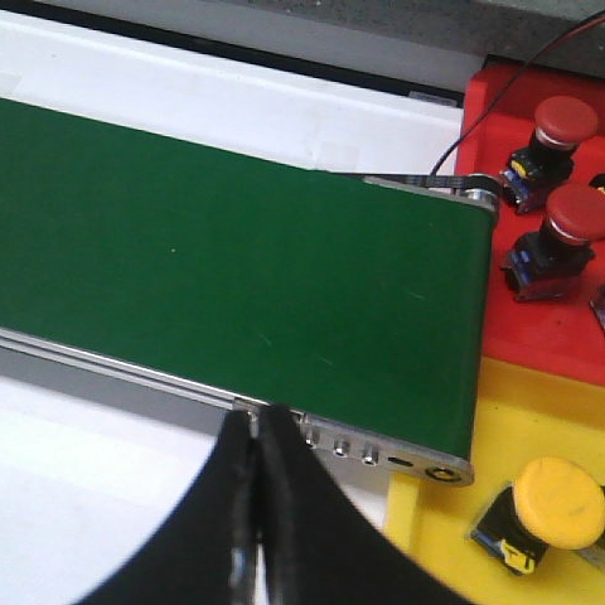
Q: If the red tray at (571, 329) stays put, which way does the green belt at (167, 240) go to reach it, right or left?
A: Right
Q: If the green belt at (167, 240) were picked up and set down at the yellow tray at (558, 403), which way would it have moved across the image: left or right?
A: Right
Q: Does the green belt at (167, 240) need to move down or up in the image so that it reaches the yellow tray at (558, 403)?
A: Down
